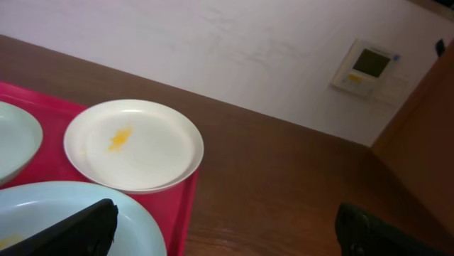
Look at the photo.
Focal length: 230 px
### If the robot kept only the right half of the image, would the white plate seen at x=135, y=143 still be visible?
No

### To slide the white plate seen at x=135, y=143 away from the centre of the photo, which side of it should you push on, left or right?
Right

